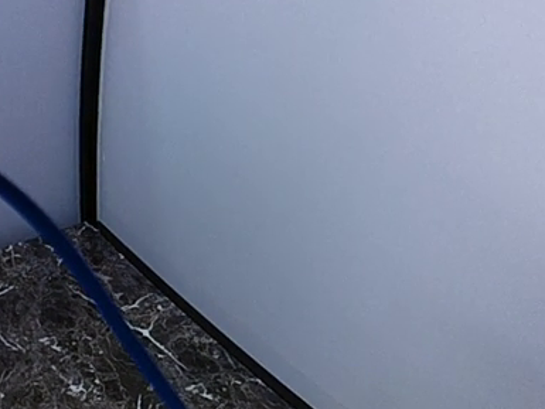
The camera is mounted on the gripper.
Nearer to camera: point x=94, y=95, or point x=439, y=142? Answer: point x=439, y=142
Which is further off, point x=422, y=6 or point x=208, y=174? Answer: point x=208, y=174
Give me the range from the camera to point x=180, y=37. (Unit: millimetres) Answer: 711
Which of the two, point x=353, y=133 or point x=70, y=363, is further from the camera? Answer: point x=70, y=363
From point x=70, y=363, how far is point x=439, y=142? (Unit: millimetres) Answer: 597
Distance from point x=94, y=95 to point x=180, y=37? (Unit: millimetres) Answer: 306
